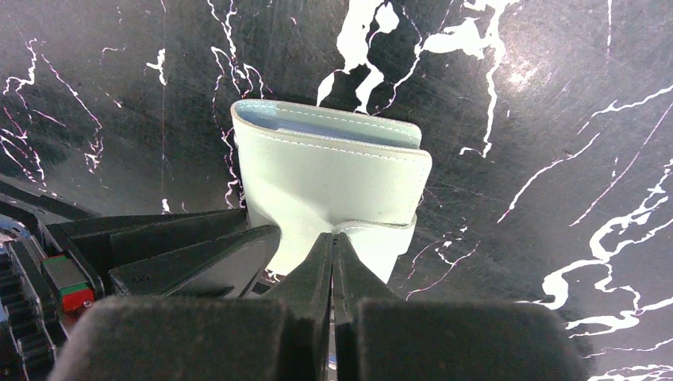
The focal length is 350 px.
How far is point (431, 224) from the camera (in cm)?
16.8
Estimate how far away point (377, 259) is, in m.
0.17
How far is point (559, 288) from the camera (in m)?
0.18
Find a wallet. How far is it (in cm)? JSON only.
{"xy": [335, 164], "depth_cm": 13.2}
